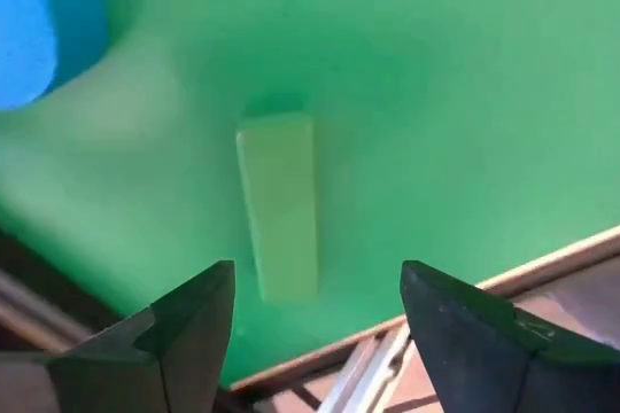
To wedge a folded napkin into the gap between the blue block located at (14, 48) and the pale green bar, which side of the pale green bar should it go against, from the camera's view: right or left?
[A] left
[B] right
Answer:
[A]
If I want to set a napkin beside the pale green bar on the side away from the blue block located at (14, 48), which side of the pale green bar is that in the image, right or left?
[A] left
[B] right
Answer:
[B]
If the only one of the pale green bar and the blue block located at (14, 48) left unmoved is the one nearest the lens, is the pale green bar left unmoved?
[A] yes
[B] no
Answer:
[B]
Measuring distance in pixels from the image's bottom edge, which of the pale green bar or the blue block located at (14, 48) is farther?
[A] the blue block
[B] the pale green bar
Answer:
[A]
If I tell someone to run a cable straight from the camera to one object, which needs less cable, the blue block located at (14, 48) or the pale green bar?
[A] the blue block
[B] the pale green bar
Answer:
[A]
